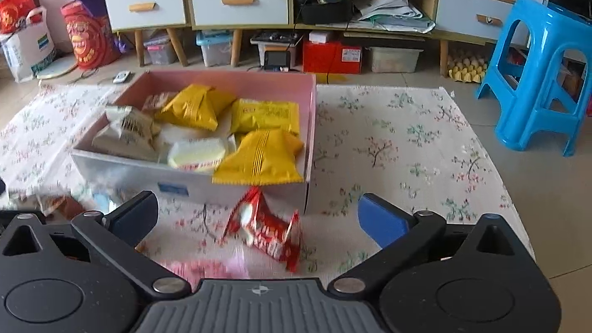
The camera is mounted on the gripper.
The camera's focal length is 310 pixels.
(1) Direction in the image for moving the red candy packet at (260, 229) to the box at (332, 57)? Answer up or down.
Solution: Up
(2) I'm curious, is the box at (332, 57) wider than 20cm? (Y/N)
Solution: N
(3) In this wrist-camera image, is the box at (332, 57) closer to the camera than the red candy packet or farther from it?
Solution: Farther
